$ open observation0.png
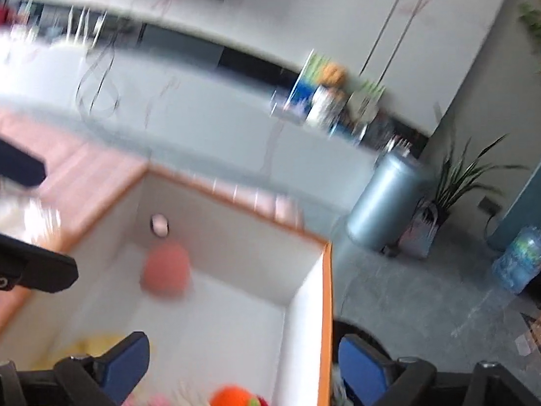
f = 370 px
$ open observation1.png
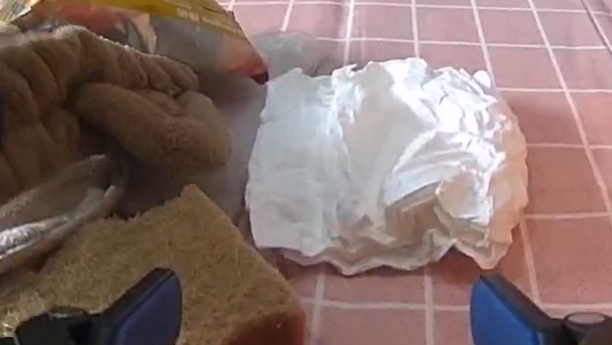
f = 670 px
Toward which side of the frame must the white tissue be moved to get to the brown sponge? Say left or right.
left

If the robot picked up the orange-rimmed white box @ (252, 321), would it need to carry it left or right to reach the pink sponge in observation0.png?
left

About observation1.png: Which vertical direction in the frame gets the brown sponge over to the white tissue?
up

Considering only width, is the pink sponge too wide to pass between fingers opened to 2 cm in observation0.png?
Yep

